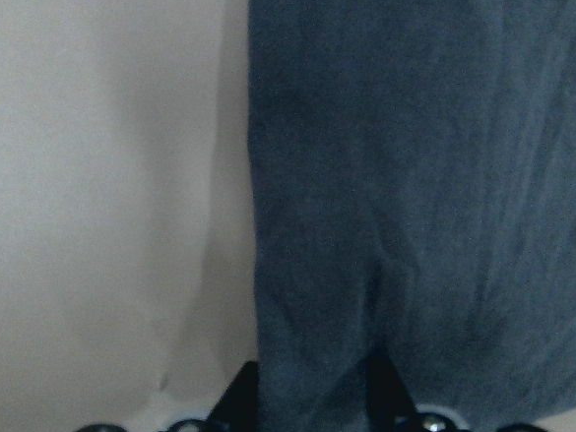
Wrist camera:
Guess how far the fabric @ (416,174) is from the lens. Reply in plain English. Roughly 14.8 centimeters.
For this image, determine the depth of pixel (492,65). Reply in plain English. About 14.6 centimeters from the camera.
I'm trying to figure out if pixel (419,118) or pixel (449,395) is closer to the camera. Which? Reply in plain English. That would be pixel (419,118).
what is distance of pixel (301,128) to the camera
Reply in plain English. Roughly 13.7 centimeters.
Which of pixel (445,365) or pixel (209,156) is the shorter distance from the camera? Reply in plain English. Pixel (209,156) is closer.
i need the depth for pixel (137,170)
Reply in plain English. About 13.2 centimeters.
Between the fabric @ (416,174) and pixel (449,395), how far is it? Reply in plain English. Roughly 9.2 centimeters in a straight line.
